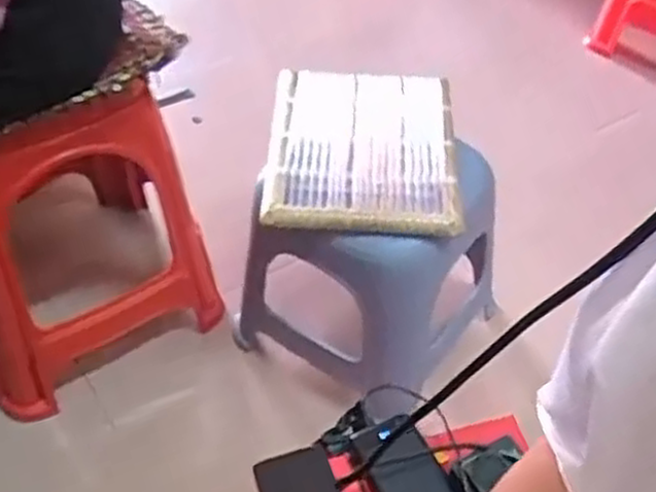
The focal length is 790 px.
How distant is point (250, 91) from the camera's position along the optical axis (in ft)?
5.729

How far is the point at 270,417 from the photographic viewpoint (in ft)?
3.835

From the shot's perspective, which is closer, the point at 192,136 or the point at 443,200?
the point at 443,200

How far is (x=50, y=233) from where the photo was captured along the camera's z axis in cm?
127.0

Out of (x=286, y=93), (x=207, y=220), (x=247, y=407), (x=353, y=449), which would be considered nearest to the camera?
(x=353, y=449)

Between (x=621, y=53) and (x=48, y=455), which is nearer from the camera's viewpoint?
(x=48, y=455)

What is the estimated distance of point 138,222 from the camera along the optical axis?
4.525 ft

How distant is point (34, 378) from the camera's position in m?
1.055

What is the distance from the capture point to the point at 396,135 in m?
1.007

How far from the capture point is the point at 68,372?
1.074m

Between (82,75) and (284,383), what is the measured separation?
553 millimetres

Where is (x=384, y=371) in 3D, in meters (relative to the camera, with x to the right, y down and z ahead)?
(0.075, 0.167, 1.048)

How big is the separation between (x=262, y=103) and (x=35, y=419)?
0.910 meters

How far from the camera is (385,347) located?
1.035m

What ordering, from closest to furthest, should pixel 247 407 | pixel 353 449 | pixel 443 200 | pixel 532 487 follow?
pixel 532 487
pixel 353 449
pixel 443 200
pixel 247 407

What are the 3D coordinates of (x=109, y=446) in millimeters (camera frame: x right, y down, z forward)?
(-306, 281, 1119)

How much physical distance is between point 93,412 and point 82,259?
0.893 feet

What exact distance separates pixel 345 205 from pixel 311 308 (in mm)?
353

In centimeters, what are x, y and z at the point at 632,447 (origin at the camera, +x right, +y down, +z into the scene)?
(11.8, 7.8, 30.3)

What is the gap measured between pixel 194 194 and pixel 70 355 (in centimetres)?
61.5

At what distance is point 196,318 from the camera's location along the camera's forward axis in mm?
1205

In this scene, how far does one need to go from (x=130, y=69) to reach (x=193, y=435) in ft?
1.787
